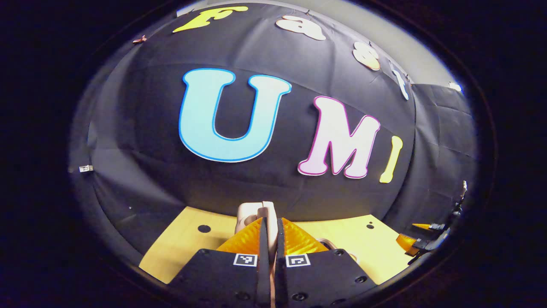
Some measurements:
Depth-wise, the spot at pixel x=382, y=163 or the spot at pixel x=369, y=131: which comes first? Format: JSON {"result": "spot at pixel x=369, y=131"}
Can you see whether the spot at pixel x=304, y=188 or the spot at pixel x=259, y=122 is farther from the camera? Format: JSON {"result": "spot at pixel x=304, y=188"}
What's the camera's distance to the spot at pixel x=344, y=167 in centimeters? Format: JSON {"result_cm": 49.1}
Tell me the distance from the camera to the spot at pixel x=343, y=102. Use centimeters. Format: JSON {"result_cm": 41.1}
